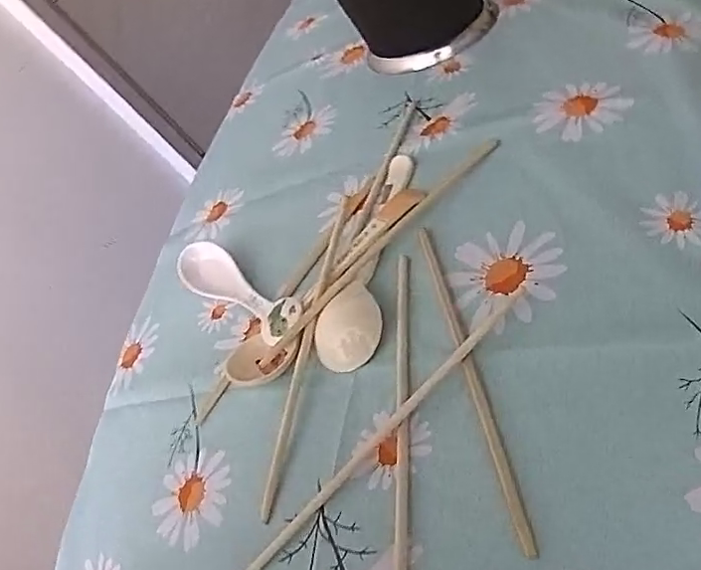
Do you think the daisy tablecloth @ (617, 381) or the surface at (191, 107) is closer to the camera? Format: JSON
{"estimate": "daisy tablecloth @ (617, 381)"}

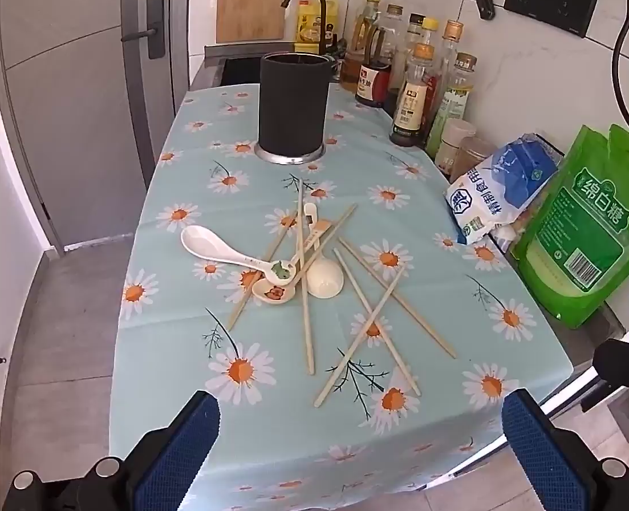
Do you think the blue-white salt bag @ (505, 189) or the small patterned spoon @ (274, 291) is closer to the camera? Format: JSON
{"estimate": "small patterned spoon"}

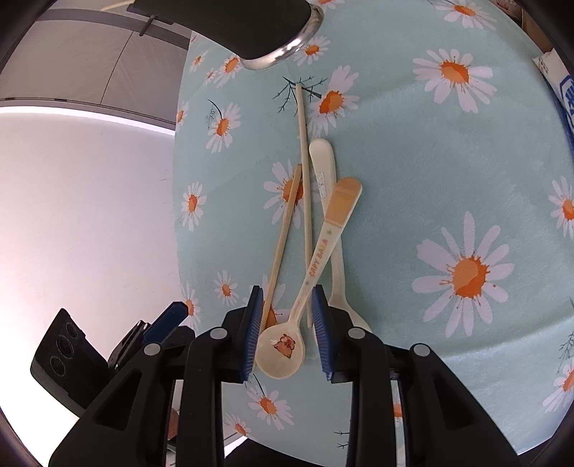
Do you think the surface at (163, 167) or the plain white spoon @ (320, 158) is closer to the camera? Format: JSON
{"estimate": "plain white spoon @ (320, 158)"}

